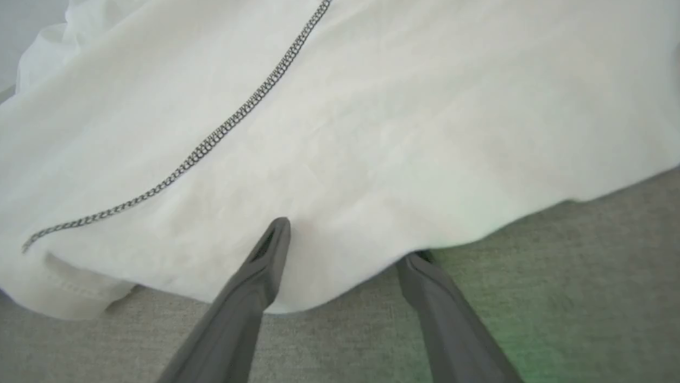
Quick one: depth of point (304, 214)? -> 10.6 centimetres
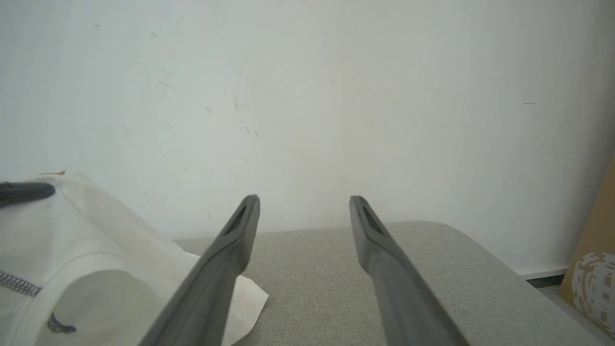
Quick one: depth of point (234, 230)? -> 8.9 centimetres
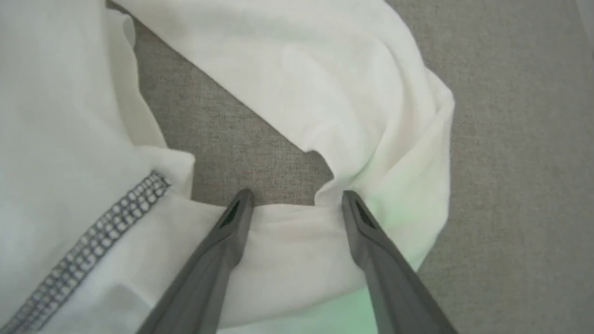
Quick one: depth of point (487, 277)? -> 12.1 centimetres
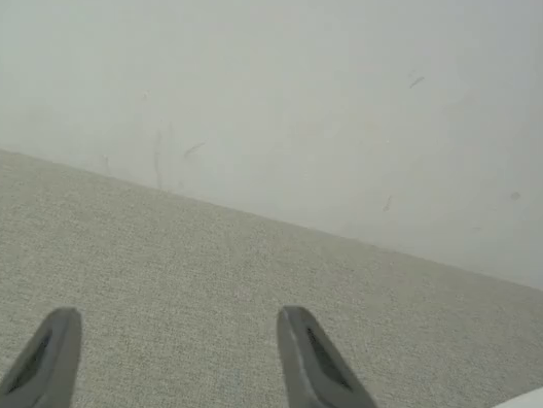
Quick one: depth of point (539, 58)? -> 52.6 centimetres
